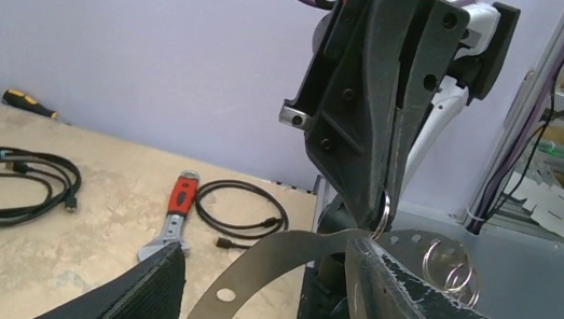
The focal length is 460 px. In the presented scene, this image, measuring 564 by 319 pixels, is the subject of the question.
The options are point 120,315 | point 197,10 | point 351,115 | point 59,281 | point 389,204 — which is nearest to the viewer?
point 120,315

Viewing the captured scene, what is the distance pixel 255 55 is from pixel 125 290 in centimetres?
72.9

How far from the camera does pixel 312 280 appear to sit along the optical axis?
0.631 metres

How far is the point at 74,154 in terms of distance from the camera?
2.583ft

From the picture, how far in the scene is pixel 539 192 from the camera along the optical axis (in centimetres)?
104.4

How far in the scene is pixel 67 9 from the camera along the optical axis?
82.2 cm

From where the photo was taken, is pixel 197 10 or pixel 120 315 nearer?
pixel 120 315

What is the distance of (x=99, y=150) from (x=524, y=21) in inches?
28.78

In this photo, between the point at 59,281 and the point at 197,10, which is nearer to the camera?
the point at 59,281

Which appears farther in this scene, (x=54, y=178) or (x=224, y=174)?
(x=224, y=174)

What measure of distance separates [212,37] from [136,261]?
39.9cm

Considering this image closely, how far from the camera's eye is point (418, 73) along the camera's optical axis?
224mm

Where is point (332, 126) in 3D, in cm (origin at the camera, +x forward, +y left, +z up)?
(25.0, -2.8, 1.8)

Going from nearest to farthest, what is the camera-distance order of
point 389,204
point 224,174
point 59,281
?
point 389,204
point 59,281
point 224,174

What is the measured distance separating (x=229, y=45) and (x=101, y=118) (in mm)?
303

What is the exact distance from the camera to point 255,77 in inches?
32.20

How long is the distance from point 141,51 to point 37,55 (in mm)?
211

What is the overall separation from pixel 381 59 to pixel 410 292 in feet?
0.472

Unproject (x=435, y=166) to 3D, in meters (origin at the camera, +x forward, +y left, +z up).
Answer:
(0.846, -0.283, -0.013)

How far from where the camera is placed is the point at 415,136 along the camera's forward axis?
21.7 centimetres

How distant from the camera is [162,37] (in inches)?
32.08

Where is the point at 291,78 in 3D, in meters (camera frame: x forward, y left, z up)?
(0.807, -0.017, 0.141)

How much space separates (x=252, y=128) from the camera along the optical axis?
0.864 meters
